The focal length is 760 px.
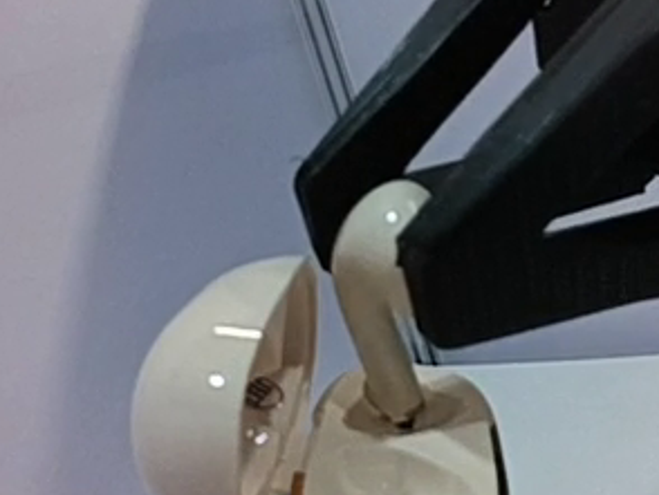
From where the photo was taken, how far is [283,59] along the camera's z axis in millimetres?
975

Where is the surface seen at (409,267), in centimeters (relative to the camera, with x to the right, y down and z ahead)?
(0.9, 0.2, 8.3)

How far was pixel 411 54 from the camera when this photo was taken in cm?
9.6

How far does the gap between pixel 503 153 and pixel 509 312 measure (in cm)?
1.8

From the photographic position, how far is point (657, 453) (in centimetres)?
64.8

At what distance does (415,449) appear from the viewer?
0.289 feet

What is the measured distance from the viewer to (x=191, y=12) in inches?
33.85

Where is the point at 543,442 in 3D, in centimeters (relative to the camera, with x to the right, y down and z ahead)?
(21.7, 20.4, 75.0)

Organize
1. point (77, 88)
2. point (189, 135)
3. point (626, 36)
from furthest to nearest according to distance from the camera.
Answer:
point (189, 135) → point (77, 88) → point (626, 36)

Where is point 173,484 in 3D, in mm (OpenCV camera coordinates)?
(-18, 27, 82)

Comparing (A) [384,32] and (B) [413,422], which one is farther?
(A) [384,32]

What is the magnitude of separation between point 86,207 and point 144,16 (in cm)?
23.0

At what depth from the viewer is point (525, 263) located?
8.3 cm

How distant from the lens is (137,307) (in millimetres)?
768

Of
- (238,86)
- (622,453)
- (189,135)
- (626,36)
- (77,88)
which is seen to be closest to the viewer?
(626,36)

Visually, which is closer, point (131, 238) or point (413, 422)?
point (413, 422)

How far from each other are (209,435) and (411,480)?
2.3cm

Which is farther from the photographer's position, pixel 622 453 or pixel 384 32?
pixel 384 32

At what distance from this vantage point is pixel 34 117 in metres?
0.694

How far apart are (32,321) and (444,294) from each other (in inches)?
26.07

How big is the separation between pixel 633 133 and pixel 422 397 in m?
0.042

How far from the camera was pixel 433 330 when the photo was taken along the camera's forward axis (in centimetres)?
8.4
